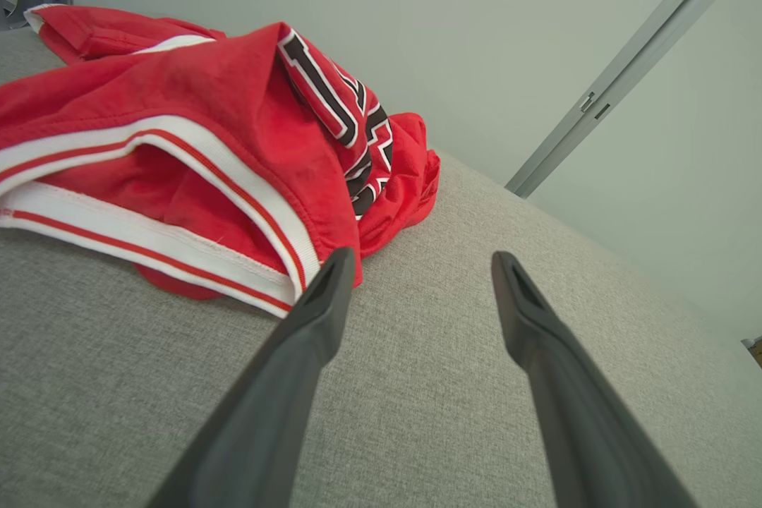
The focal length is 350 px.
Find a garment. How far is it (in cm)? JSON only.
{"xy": [173, 127], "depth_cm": 14.1}
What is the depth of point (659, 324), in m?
0.390
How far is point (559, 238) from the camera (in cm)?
41.0
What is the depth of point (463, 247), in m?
0.301
